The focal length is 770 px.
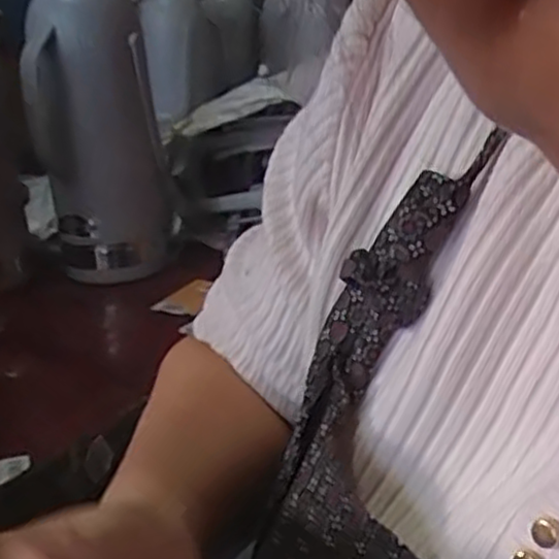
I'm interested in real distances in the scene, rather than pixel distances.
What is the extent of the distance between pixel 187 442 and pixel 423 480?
0.479ft

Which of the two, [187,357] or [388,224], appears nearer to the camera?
[388,224]

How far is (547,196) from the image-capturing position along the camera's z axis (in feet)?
0.73

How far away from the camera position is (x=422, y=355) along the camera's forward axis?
0.24 metres

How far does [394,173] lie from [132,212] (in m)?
0.70

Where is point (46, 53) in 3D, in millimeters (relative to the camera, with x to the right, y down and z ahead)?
(-245, -237, 820)

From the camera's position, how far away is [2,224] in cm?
107.9

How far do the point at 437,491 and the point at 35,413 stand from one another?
1.634 ft

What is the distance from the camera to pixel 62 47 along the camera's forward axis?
83.1 centimetres

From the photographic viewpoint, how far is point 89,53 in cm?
85.1

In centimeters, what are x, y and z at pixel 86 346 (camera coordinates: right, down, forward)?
(-20.7, 7.1, 81.3)

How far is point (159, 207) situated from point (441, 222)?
0.75 metres

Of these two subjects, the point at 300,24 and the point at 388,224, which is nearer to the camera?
the point at 388,224

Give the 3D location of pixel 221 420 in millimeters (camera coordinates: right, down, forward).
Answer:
(-29, 70, 376)

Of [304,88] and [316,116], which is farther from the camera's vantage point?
[304,88]

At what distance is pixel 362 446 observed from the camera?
26.3cm

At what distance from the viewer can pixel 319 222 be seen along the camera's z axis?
304mm

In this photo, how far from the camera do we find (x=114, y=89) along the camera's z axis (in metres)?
0.87

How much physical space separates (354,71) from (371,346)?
0.10m

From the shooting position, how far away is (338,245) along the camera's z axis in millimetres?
282

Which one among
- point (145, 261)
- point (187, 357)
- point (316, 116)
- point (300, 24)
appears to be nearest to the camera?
point (316, 116)

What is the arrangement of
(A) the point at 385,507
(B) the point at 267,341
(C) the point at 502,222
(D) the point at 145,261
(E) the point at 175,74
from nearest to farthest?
(C) the point at 502,222 < (A) the point at 385,507 < (B) the point at 267,341 < (D) the point at 145,261 < (E) the point at 175,74

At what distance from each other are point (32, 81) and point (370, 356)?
2.151ft
